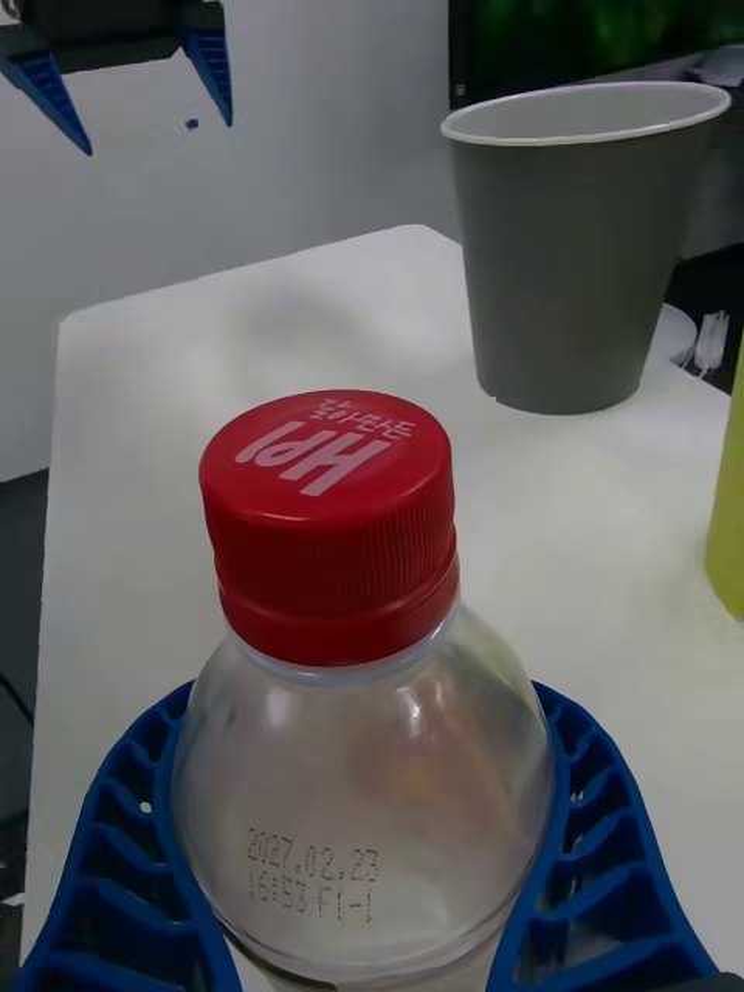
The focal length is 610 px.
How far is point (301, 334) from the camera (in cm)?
75.9
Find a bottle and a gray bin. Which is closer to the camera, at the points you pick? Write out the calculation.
Bottle: at (721, 532), depth ≈ 36.2 cm
Gray bin: at (572, 233), depth ≈ 43.6 cm
Compare the depths: 36.2 < 43.6
Answer: bottle
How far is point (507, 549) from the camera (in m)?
0.44
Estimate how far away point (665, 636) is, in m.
0.37
